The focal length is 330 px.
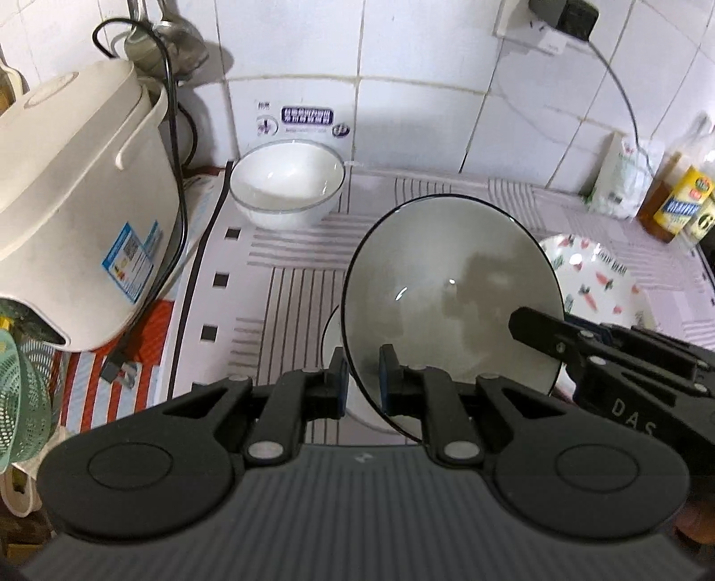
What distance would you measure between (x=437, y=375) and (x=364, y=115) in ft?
1.127

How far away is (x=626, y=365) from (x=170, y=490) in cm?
14.9

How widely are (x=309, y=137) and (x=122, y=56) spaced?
0.263m

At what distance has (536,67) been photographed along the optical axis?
288 millimetres

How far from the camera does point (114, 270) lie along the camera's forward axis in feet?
0.722

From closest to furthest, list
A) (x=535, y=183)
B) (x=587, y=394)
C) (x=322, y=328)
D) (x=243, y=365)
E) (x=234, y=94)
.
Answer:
(x=587, y=394), (x=243, y=365), (x=322, y=328), (x=234, y=94), (x=535, y=183)

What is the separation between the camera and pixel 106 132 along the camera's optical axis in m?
0.178

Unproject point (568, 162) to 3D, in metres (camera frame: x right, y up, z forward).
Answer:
(0.303, 0.167, 0.401)

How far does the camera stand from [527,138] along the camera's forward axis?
1.233ft

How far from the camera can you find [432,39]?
0.277m

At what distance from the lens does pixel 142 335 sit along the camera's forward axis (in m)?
0.278

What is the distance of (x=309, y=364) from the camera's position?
27.9 cm

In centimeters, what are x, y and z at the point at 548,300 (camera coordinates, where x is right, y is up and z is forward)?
(10.0, -1.2, 15.9)

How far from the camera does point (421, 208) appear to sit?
0.564ft

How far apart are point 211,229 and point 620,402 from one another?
0.373 m

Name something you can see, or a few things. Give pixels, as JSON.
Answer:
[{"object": "cream rice cooker", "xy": [76, 201]}, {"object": "green basket", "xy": [18, 367]}]

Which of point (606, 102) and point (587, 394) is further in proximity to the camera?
point (606, 102)

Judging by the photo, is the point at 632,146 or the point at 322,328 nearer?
the point at 322,328
